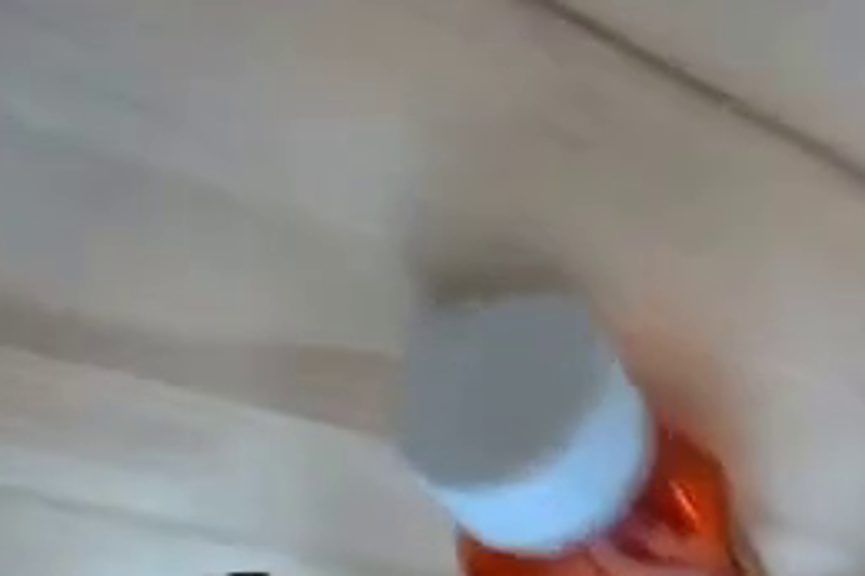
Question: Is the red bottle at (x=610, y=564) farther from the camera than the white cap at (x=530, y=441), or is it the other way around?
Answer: the red bottle

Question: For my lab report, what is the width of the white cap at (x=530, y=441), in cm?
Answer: 2.9cm

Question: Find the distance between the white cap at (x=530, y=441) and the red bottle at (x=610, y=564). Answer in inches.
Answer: 1.3in

